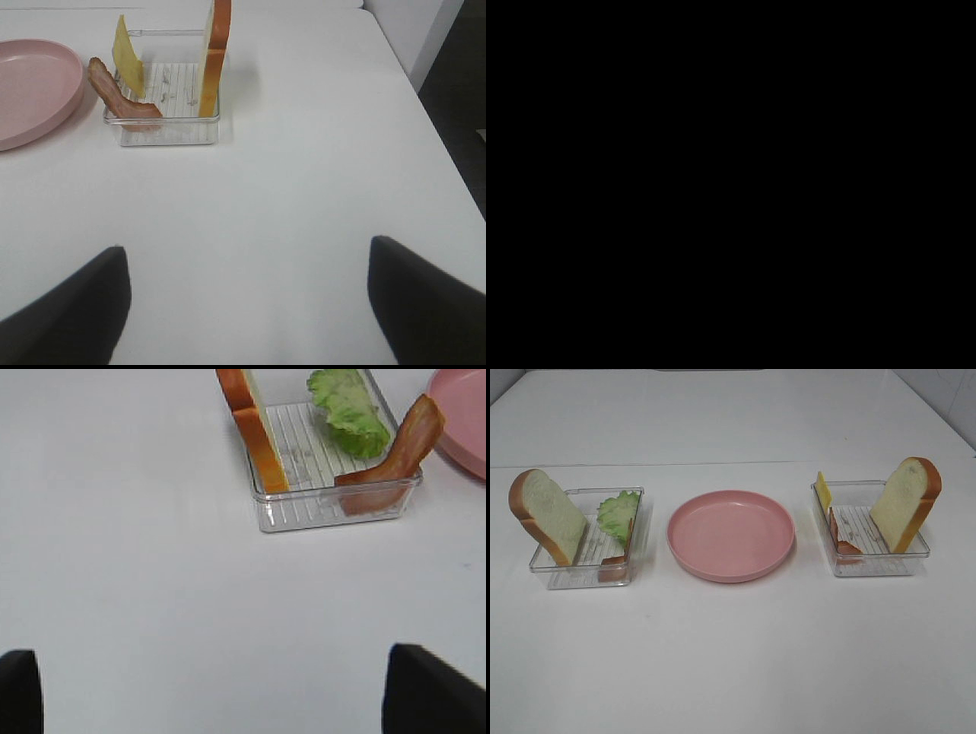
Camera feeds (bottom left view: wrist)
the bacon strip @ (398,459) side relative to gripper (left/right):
right
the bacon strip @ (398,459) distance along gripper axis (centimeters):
35.6
